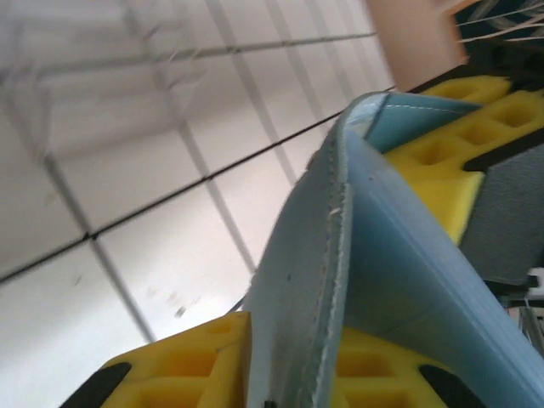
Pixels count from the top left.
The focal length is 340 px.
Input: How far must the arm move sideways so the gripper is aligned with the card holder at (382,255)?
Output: Right 2.3 centimeters
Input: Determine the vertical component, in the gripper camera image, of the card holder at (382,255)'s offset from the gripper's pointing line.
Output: Up 3.0 centimeters
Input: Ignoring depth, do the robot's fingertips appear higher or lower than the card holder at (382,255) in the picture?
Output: Lower
